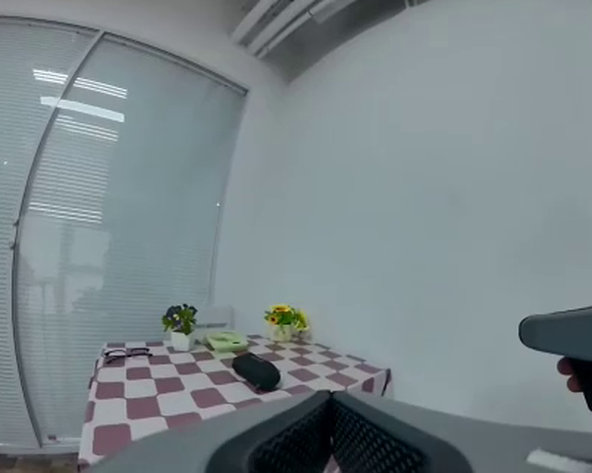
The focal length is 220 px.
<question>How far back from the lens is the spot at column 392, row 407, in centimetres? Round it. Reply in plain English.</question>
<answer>Seen from the camera, the spot at column 392, row 407 lies at a depth of 7 centimeters.</answer>
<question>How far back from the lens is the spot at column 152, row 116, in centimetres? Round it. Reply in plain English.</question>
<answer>Seen from the camera, the spot at column 152, row 116 lies at a depth of 116 centimeters.</answer>
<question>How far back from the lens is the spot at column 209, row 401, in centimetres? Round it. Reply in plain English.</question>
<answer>Seen from the camera, the spot at column 209, row 401 lies at a depth of 37 centimeters.</answer>
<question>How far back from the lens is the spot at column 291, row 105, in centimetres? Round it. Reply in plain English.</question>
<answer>Seen from the camera, the spot at column 291, row 105 lies at a depth of 158 centimeters.</answer>
